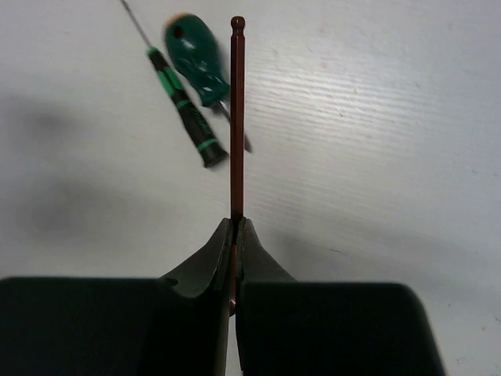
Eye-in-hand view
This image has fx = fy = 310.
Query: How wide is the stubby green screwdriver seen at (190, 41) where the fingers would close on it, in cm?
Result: 2.6
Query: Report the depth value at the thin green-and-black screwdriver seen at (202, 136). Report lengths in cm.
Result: 21.5
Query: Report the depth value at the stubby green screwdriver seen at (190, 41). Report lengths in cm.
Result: 19.5
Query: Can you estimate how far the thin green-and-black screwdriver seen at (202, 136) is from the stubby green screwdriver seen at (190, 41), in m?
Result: 0.061
